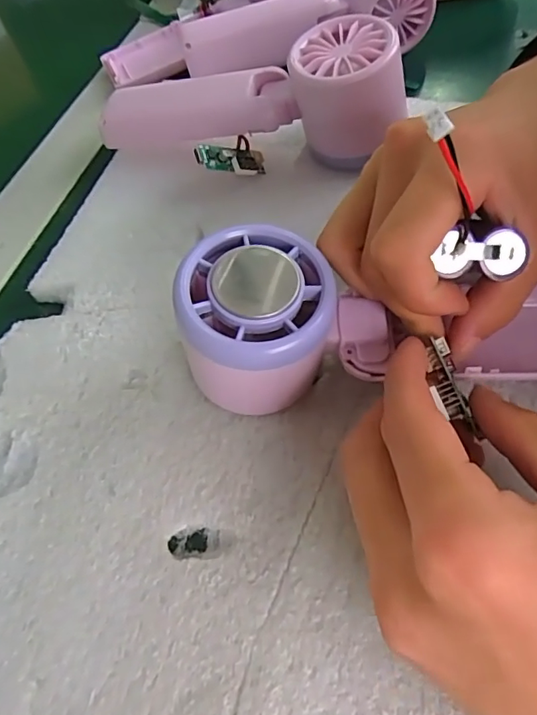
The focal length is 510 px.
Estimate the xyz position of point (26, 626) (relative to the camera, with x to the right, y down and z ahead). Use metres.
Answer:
(-0.077, 0.086, 0.183)

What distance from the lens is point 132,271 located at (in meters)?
0.253

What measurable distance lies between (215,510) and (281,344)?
0.069 meters

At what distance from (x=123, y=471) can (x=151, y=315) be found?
71 millimetres

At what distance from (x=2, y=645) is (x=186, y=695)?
0.063 m

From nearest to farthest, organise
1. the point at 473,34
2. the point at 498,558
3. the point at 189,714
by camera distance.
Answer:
the point at 498,558 → the point at 189,714 → the point at 473,34

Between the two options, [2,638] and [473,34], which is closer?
[2,638]

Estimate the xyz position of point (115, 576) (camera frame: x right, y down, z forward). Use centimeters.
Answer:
(-5.1, 7.3, 18.7)

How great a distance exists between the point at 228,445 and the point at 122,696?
8.1 cm

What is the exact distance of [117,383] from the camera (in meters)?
0.226

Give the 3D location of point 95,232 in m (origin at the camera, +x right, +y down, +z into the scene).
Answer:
(-0.089, -0.066, 0.269)

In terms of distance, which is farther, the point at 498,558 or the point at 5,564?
the point at 5,564

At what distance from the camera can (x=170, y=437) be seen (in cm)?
21.0

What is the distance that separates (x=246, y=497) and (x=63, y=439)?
3.07 inches

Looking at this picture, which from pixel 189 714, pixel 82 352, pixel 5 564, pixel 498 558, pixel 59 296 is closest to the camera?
pixel 498 558

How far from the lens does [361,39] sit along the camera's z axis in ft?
0.758

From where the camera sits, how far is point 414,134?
0.528 feet

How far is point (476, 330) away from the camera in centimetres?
18.1

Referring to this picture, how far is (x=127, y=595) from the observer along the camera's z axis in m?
0.183

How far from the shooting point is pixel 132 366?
229 mm

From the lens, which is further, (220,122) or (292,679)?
(220,122)

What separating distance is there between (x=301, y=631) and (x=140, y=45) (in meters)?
0.367

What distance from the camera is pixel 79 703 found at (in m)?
0.170
